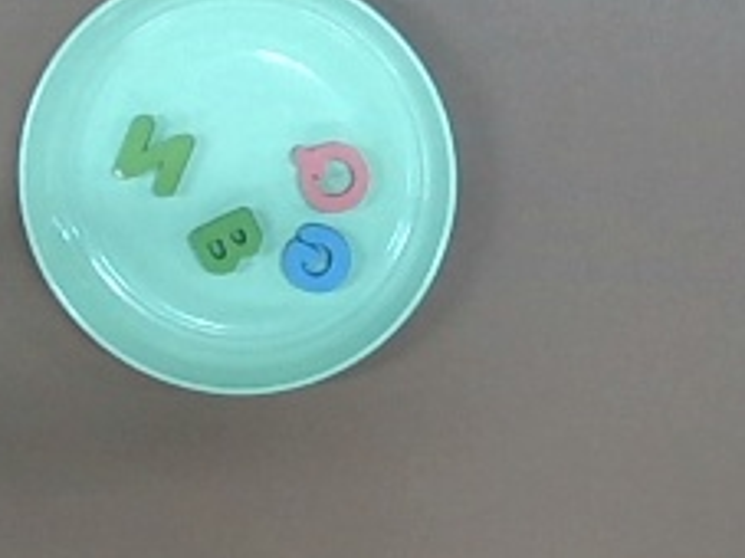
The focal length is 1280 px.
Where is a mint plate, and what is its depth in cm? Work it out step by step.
Position in the image: (237, 54)
Opposite edges: (18, 178), (457, 178)
Size in the image = 457 − 18 = 439 px
Real size ≈ 19.9 cm
Distance from the camera = focal length × real size / size in the image = 1280 × 19.9 / 439 = 58.0 cm
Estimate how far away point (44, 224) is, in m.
0.580
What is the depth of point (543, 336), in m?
0.613
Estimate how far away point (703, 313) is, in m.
0.609
